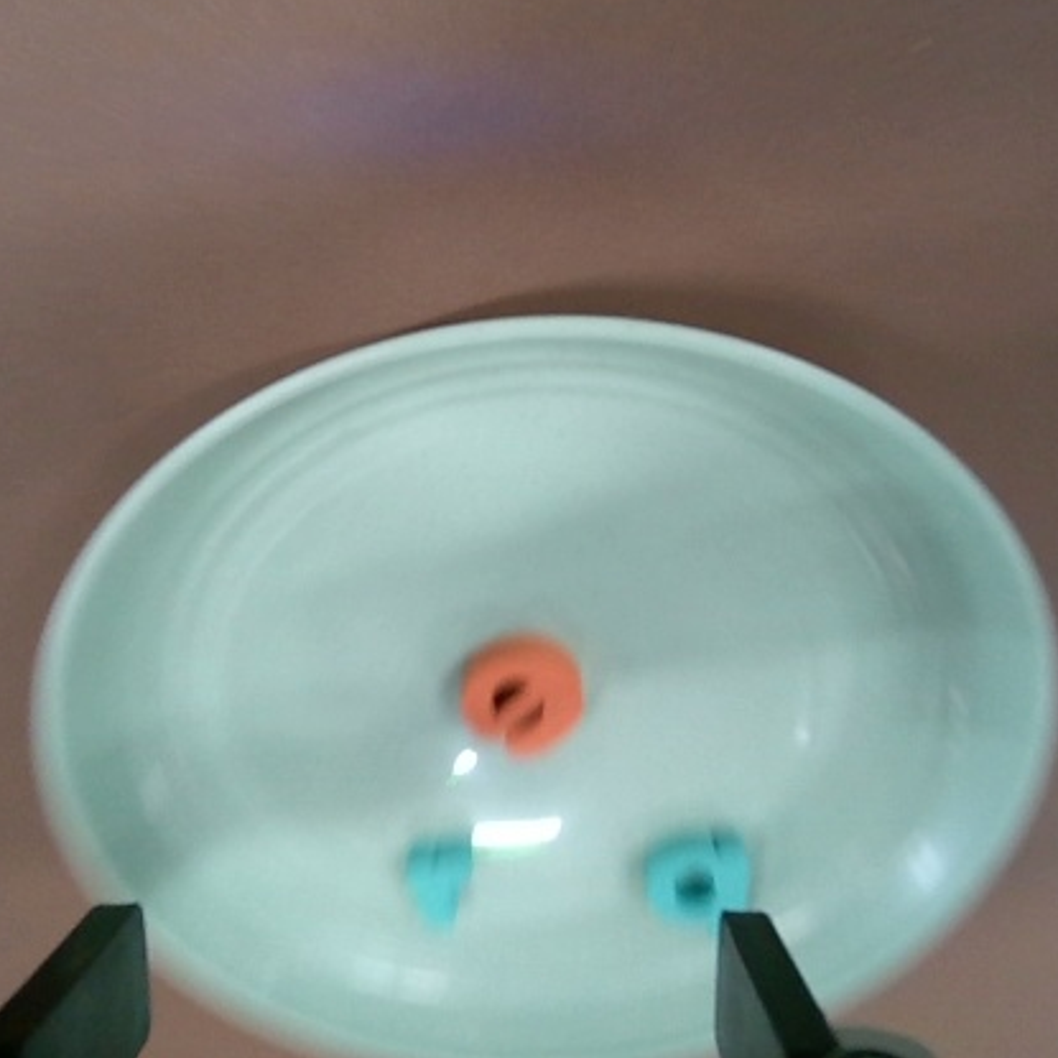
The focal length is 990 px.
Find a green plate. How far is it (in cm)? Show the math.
Position in the image: (195, 597)
Opposite edges: (34, 702), (1056, 702)
Size in the image = 1056 - 34 = 1022 px
Actual size ≈ 19.4 cm
Depth = focal length * actual size / size in the image = 990 * 19.4 / 1022 = 18.8 cm
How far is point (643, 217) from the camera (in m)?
0.17
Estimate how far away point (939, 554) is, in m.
0.18
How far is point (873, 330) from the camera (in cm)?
17.5
